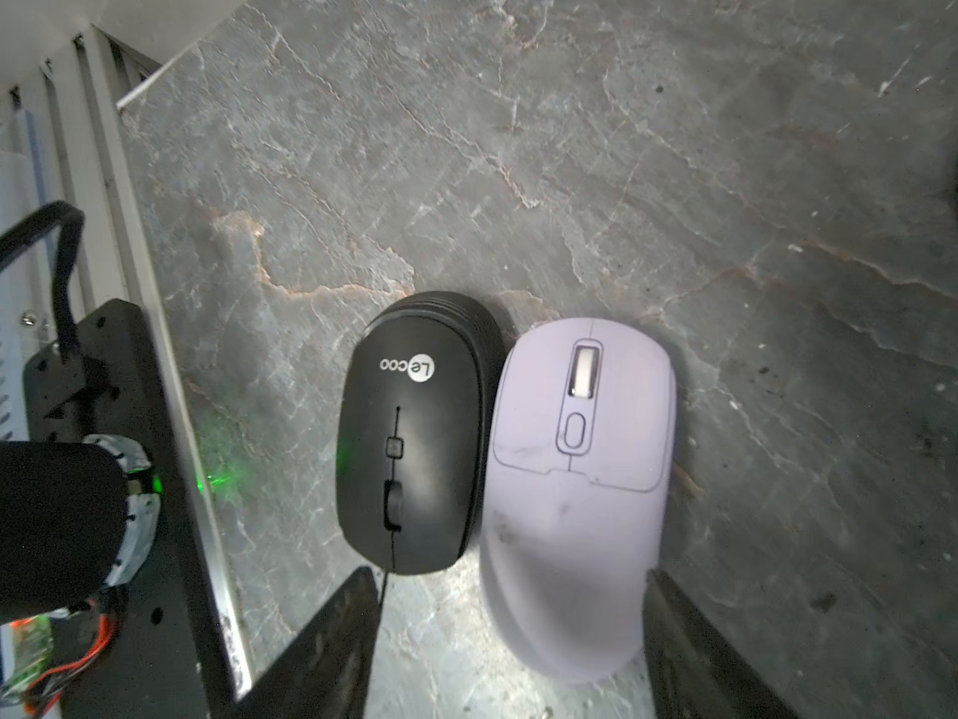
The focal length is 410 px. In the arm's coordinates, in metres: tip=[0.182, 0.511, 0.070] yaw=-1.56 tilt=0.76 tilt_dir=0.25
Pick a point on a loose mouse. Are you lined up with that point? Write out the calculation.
Loose mouse: at (579, 490)
Going straight down, the gripper lands at: (532, 569)
Gap right in the picture ≈ 0.013 m
Gap up in the picture ≈ 0.020 m
Picture right, in the arm's axes = (cos(yaw), sin(yaw)) = (cos(-1.56), sin(-1.56)) = (0.011, -1.000)
Picture up, in the arm's axes = (-sin(yaw), cos(yaw)) = (1.000, 0.011)
Move = gap right × picture right + gap up × picture up = 0.013 × (0.011, -1.000) + 0.020 × (1.000, 0.011) = (0.020, -0.013) m
Target = tip + move = (0.182, 0.511) + (0.020, -0.013) = (0.202, 0.498) m
Distance to move = √(0.020² + (-0.013)²) = 0.024 m
Lined up (within 0.02 m)? 0.024 ≥ 0.02, so no
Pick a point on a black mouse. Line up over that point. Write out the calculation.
Black mouse: at (418, 433)
Going straight down, the gripper lands at: (532, 569)
Gap right in the picture ≈ -0.041 m
Gap up in the picture ≈ 0.035 m
Picture right, in the arm's axes = (cos(yaw), sin(yaw)) = (cos(-1.56), sin(-1.56)) = (0.011, -1.000)
Picture up, in the arm's axes = (-sin(yaw), cos(yaw)) = (1.000, 0.011)
Move = gap right × picture right + gap up × picture up = -0.041 × (0.011, -1.000) + 0.035 × (1.000, 0.011) = (0.035, 0.041) m
Target = tip + move = (0.182, 0.511) + (0.035, 0.041) = (0.217, 0.552) m
Distance to move = √(0.035² + 0.041²) = 0.054 m
Lined up before the move (within 0.02 m)? 0.054 ≥ 0.02, so no
